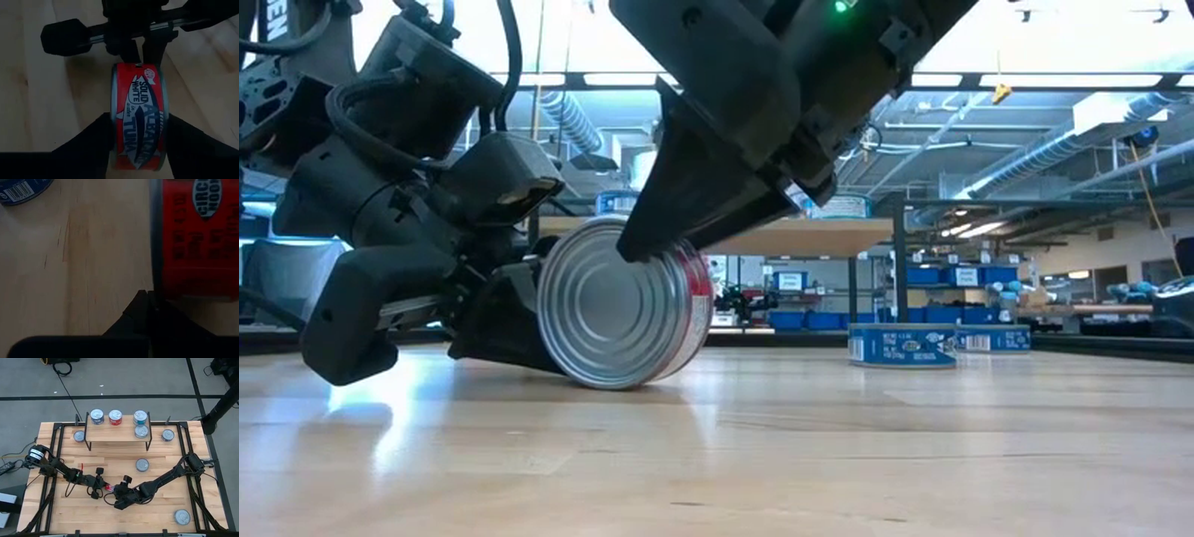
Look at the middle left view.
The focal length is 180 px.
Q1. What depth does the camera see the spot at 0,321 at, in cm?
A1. Close to 13.7 centimeters.

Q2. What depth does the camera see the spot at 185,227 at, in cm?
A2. Close to 5.9 centimeters.

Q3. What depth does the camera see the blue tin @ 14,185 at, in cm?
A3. Close to 21.6 centimeters.

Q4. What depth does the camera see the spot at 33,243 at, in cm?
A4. Close to 18.0 centimeters.

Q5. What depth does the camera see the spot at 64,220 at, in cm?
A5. Close to 18.6 centimeters.

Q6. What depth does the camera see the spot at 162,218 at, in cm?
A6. Close to 6.0 centimeters.

